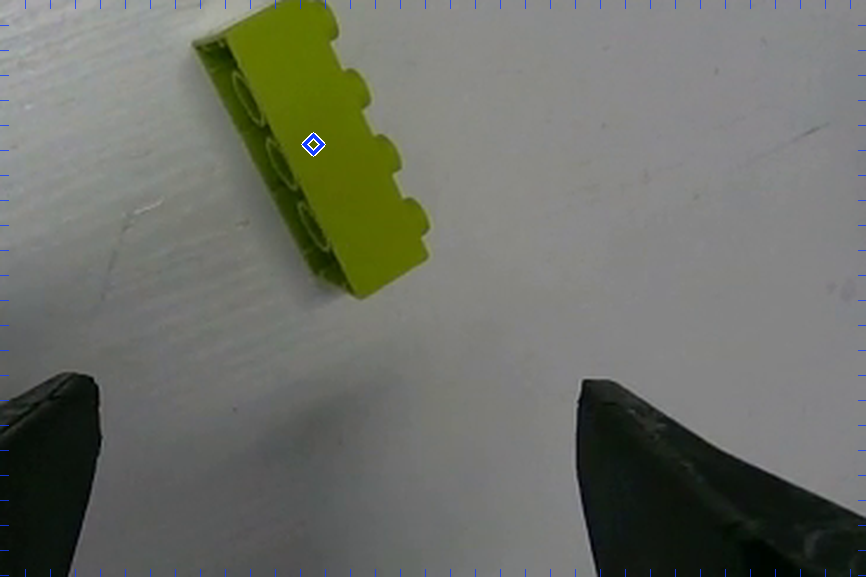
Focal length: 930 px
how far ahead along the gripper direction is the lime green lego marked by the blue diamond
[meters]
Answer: 0.065 metres
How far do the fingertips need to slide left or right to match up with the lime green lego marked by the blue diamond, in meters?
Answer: 0.006 metres left
